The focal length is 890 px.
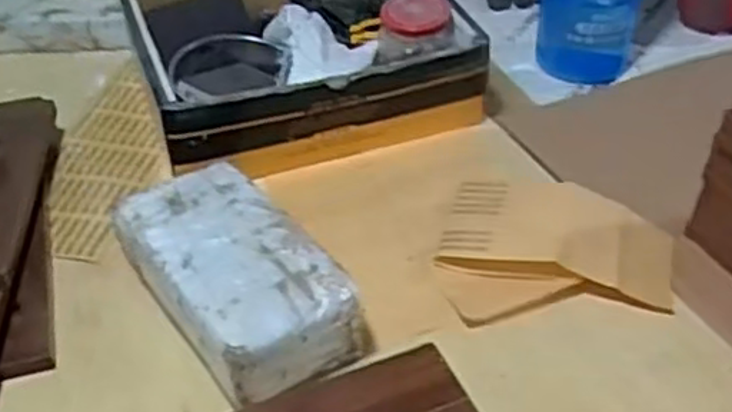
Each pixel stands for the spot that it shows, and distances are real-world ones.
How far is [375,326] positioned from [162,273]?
162mm

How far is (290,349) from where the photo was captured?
0.604 metres

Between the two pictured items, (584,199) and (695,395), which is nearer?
(695,395)

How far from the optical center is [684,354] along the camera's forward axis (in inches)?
25.32

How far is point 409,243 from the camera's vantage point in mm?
734

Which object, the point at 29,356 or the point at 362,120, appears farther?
the point at 362,120

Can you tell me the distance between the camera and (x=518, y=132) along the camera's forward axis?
929 millimetres

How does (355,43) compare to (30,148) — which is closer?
(30,148)

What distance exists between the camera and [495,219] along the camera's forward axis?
74.4cm

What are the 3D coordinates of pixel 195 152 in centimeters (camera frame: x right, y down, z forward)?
(-14.6, -4.6, 77.2)

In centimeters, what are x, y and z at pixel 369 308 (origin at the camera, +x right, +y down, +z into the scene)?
(0.3, 7.9, 68.9)

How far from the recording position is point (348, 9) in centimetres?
92.3

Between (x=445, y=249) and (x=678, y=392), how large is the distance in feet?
0.694

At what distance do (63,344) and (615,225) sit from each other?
43.8 cm

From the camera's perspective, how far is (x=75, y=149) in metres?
0.861

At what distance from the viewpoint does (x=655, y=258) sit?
0.720 meters

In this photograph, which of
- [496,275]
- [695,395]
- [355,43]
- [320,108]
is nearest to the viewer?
[695,395]

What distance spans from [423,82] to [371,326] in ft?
0.816

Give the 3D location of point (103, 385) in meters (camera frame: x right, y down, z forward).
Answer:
(-0.188, 0.129, 0.649)

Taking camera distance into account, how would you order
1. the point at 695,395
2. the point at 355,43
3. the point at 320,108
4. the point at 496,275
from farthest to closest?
the point at 355,43
the point at 320,108
the point at 496,275
the point at 695,395

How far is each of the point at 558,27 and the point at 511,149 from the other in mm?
180

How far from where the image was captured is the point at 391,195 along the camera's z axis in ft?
2.567

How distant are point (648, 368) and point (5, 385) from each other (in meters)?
0.458
